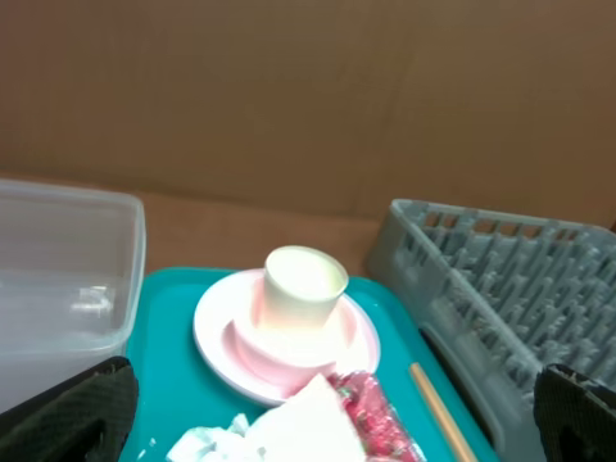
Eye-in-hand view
Relative to the TCP, is the red wrapper off to the right? Reply YES or NO.
YES
What translation, sideways and vertical only, points the jaws at the white napkin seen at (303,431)? Tell me briefly.
Roughly 25 mm to the left and 194 mm down.
How far away along the pointing direction is the cup seen at (306,276) from the gripper fingertips? Tell me briefly.
254 mm or so.
how far forward must the claw go to be level with the white napkin
Tell me briefly.
Something like 139 mm.
